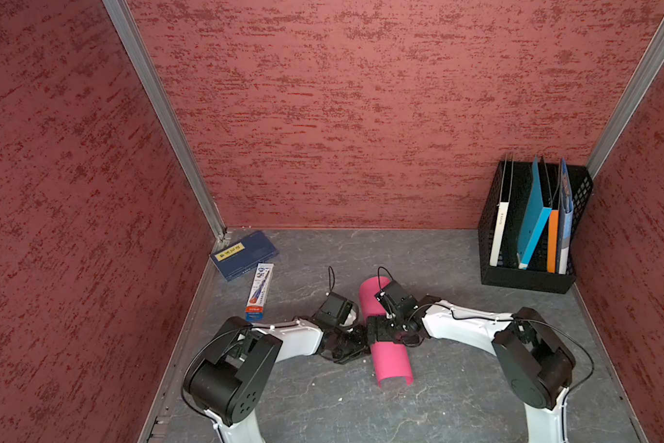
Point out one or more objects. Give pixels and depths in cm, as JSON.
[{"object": "blue magazine", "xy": [566, 213], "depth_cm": 85.7}, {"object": "dark blue box", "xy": [243, 256], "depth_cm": 114.0}, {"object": "orange book", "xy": [553, 238], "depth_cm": 92.9}, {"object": "white book", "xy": [503, 203], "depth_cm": 88.0}, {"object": "teal folder", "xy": [533, 219], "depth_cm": 90.2}, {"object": "black mesh file organizer", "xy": [582, 181], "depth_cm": 102.5}]
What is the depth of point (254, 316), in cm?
101.5
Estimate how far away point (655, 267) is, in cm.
83.4
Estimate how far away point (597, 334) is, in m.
1.040
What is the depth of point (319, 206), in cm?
118.4
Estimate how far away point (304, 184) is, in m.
1.128
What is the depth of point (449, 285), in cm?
109.0
